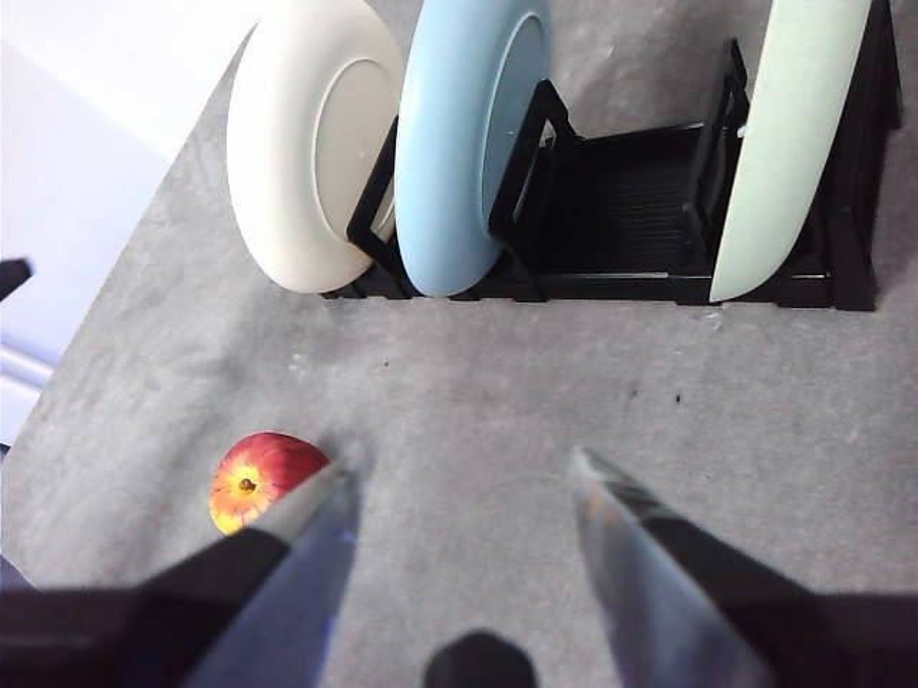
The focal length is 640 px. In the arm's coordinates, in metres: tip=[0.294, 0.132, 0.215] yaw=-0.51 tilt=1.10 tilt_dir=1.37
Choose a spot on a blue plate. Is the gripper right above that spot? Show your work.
Blue plate: at (479, 58)
Spot straight below the gripper: (712, 653)
Offset right in the picture ≈ -0.012 m
Offset up in the picture ≈ 0.211 m
Picture right, in the arm's axes = (cos(yaw), sin(yaw)) = (cos(-0.51), sin(-0.51)) = (0.873, -0.488)
Picture up, in the arm's axes = (-sin(yaw), cos(yaw)) = (0.488, 0.873)
Move = offset right × picture right + offset up × picture up = -0.012 × (0.873, -0.488) + 0.211 × (0.488, 0.873) = (0.092, 0.190) m
New position = tip + move = (0.294, 0.132) + (0.092, 0.190) = (0.386, 0.322) m
Length of the move = √(0.092² + 0.190²) = 0.211 m
Lined up (within 0.02 m)? 0.211 ≥ 0.02, so no
